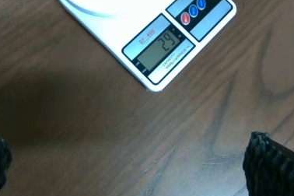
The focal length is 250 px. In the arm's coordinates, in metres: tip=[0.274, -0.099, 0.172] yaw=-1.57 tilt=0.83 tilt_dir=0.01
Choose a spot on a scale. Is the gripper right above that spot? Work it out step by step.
Scale: at (146, 10)
Spot straight below the gripper: (128, 157)
Gap right in the picture ≈ 0.019 m
Gap up in the picture ≈ 0.160 m
Picture right, in the arm's axes = (cos(yaw), sin(yaw)) = (cos(-1.57), sin(-1.57)) = (0.001, -1.000)
Picture up, in the arm's axes = (-sin(yaw), cos(yaw)) = (1.000, 0.001)
Move = gap right × picture right + gap up × picture up = 0.019 × (0.001, -1.000) + 0.160 × (1.000, 0.001) = (0.160, -0.019) m
New position = tip + move = (0.274, -0.099) + (0.160, -0.019) = (0.434, -0.118) m
Length of the move = √(0.160² + (-0.019)²) = 0.161 m
Lined up (within 0.02 m)? 0.161 ≥ 0.02, so no
